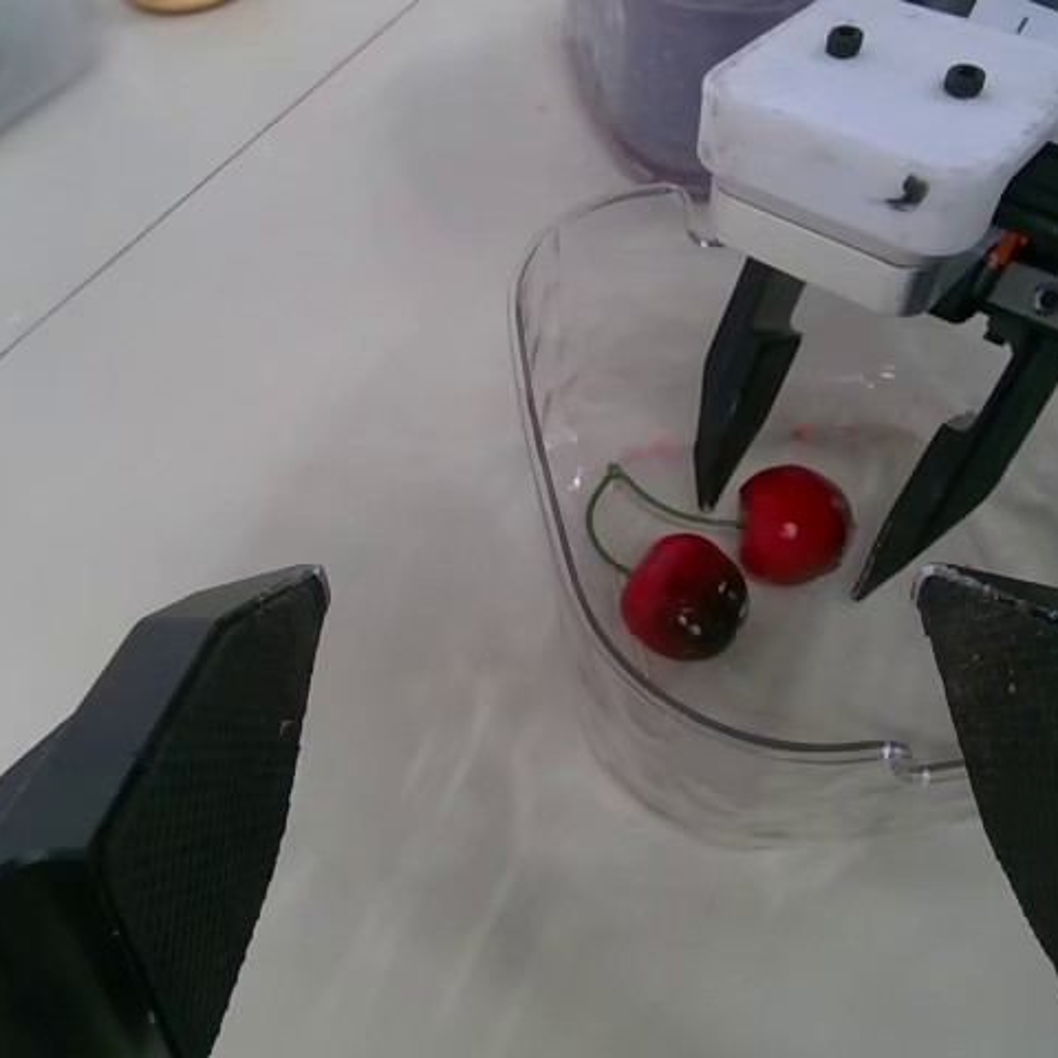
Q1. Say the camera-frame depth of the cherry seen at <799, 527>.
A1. ~21.3 cm

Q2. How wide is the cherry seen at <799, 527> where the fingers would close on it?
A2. ~2.7 cm

